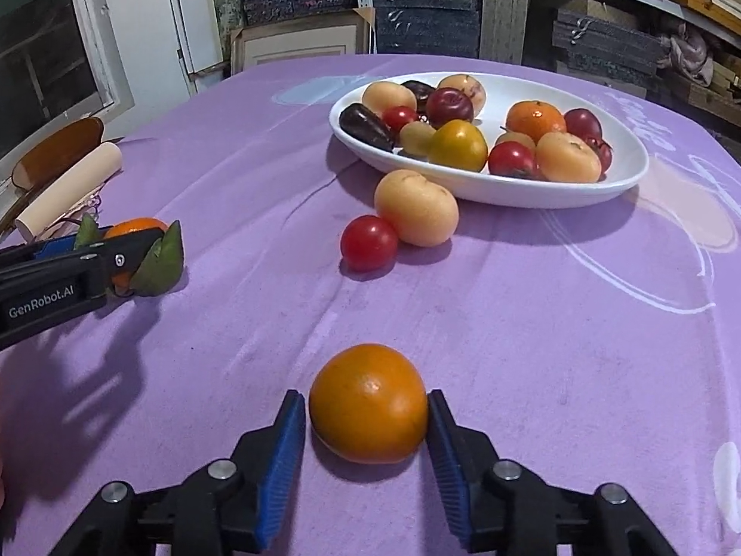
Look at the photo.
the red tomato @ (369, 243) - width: 28 mm
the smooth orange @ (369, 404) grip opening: 38 mm
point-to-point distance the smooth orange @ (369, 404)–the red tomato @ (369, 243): 88 mm
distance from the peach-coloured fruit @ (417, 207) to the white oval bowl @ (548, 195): 74 mm
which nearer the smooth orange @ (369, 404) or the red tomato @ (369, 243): the smooth orange
